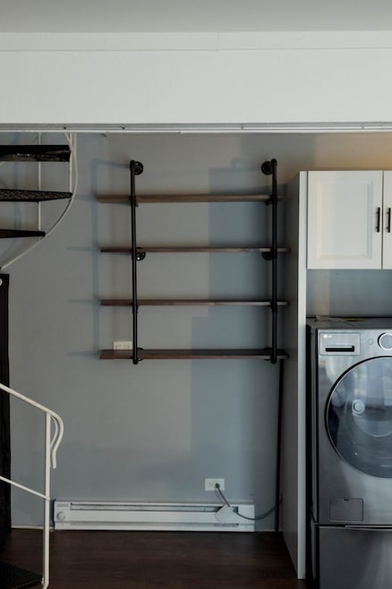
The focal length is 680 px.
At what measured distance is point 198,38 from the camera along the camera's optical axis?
2.37m

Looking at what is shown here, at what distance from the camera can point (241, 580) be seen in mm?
3444

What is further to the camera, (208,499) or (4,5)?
(208,499)

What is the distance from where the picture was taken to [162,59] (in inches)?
93.4

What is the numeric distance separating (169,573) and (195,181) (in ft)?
7.00

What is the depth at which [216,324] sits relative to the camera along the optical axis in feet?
13.2

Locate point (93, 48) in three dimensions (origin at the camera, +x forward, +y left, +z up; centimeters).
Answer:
(236, 36, 86)

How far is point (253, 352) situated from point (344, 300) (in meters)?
0.60

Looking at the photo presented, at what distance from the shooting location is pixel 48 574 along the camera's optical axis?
11.0 feet

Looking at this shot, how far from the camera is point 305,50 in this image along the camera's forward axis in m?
2.39

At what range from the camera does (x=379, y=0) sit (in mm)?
2119

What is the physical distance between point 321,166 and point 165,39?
1807 millimetres

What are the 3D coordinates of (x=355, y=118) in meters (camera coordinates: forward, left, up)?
(2.41, -0.56, 0.61)

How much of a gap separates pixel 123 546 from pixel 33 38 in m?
2.74

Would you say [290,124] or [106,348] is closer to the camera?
[290,124]

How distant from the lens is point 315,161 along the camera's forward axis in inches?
156

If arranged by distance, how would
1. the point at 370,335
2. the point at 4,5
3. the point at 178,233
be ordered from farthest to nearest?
the point at 178,233, the point at 370,335, the point at 4,5

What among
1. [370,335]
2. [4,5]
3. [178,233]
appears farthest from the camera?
[178,233]

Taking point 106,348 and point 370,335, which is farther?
point 106,348

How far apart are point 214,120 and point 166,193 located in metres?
1.59

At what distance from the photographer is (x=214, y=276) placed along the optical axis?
3999mm

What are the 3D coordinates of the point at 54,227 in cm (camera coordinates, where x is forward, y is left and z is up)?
(395, 83, 39)

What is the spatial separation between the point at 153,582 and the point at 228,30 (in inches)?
102
